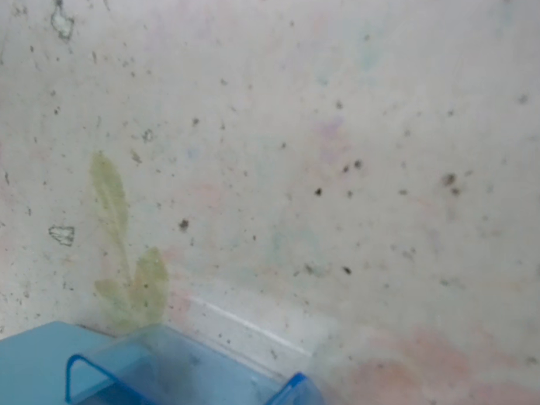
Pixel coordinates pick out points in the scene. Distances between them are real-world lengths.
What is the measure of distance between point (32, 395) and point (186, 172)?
0.067 m

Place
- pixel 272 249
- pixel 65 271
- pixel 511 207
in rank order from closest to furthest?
1. pixel 511 207
2. pixel 272 249
3. pixel 65 271

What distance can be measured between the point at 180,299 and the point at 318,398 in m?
0.047

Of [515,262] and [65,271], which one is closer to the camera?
[515,262]

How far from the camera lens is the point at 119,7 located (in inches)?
4.46

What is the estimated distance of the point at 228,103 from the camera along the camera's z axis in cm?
9.7

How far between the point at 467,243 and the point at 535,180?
1.4cm

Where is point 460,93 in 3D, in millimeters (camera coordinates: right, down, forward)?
(34, -18, 72)

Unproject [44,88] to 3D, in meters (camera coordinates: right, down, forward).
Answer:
(-0.074, -0.034, 0.134)

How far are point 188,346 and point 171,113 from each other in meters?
0.060

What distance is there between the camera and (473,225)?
0.072m

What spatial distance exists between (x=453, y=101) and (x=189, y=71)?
0.062 metres

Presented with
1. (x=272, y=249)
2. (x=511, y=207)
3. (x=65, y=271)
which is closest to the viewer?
(x=511, y=207)

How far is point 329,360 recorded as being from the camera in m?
0.089

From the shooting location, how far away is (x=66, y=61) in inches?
5.00

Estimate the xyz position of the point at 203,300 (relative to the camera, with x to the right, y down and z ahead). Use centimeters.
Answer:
(-1.8, 2.5, 10.7)

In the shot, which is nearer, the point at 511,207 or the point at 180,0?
the point at 511,207

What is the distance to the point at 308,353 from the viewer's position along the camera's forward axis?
0.091m

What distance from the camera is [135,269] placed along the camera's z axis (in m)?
0.120

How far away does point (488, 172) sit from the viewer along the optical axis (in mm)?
70

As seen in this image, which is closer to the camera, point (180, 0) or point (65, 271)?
point (180, 0)

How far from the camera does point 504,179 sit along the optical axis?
0.069 metres
